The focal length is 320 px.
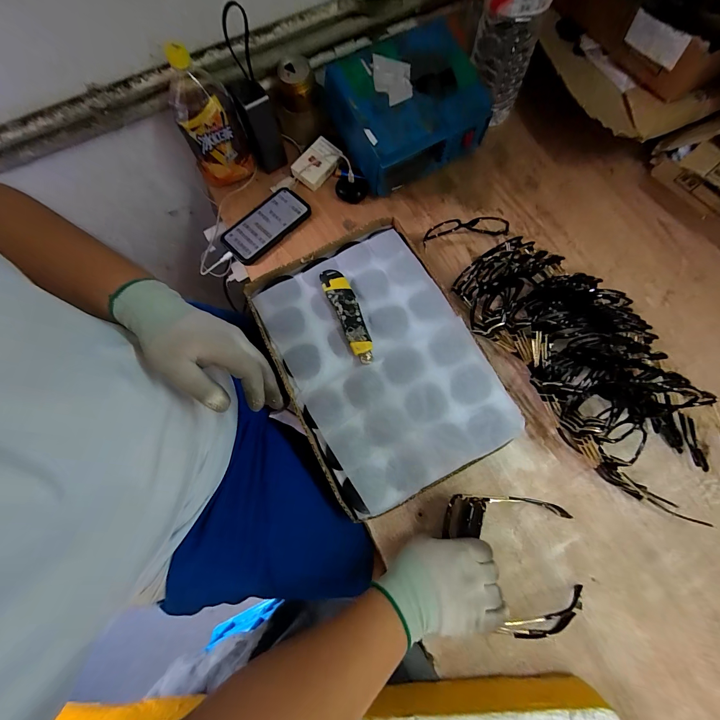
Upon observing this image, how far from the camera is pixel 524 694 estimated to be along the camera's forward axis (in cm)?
35.9

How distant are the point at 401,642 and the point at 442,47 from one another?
88.1cm

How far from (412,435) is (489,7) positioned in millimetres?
665

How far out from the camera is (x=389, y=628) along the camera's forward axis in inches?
12.59

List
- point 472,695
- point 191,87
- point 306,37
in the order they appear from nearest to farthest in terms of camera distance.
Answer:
point 472,695 → point 191,87 → point 306,37

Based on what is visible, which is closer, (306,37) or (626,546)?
(626,546)

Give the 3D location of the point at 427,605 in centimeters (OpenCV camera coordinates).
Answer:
(7.0, 25.7, 33.2)

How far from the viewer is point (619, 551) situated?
42.8cm

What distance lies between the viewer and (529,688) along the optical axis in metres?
0.368

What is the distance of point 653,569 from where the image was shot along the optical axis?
421mm

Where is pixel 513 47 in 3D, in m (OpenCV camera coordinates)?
(0.256, -0.522, 0.531)

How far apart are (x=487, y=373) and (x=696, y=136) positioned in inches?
22.39

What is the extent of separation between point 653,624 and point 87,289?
75.9 centimetres

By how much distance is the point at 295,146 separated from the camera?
0.651m

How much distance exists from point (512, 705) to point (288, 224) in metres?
0.732

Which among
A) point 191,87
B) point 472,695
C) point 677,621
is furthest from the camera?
point 191,87

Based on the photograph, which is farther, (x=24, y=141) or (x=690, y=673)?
(x=24, y=141)

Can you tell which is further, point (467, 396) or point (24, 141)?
point (24, 141)

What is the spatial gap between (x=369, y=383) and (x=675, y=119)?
27.60 inches

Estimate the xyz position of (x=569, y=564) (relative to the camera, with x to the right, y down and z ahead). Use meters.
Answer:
(0.283, 0.275, 0.428)

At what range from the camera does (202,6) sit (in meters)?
0.523

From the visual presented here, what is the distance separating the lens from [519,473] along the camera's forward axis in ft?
1.513

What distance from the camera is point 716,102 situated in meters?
0.525
